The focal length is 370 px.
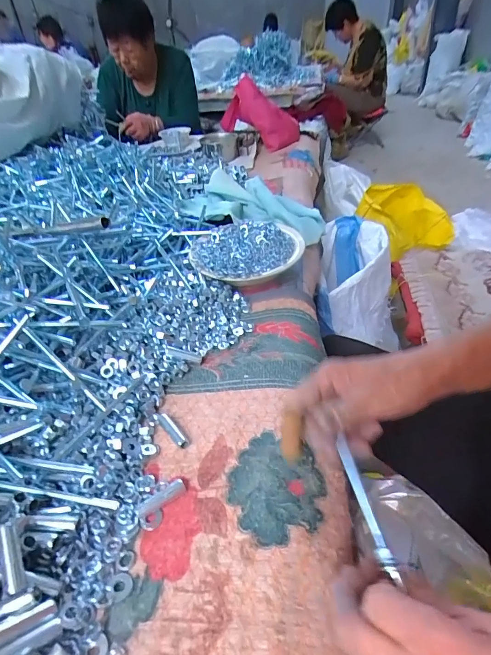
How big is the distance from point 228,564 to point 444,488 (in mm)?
313

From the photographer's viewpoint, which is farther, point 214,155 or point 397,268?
point 214,155

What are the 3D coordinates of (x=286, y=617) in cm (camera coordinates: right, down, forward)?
(2.7, 18.9, 23.1)

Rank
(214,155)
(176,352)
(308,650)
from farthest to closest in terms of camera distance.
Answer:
1. (214,155)
2. (176,352)
3. (308,650)

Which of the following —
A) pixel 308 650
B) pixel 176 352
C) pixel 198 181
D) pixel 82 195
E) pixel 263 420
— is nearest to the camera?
pixel 308 650

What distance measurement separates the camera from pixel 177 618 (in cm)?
24.1

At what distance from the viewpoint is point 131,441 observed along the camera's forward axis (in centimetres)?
34.9

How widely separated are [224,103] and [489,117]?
1.589 m

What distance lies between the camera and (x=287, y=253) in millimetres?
544

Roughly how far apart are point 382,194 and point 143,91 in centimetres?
103.9

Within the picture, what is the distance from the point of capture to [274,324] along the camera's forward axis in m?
0.463

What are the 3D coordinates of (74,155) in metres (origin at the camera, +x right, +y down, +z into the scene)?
(-0.321, -0.321, 0.712)

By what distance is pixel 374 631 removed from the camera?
194 millimetres

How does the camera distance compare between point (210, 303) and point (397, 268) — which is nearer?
point (210, 303)

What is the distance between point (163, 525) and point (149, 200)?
21.82 inches

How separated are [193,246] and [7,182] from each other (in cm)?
45.1

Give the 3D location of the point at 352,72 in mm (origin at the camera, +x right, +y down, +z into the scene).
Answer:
(653, -1548, 2288)

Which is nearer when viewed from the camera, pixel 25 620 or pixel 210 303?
pixel 25 620

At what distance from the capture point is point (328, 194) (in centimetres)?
132.5

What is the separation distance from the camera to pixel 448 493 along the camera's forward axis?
17.07 inches

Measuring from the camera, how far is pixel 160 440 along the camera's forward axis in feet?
1.174

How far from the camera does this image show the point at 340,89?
7.486 feet

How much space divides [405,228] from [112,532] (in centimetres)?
110.7
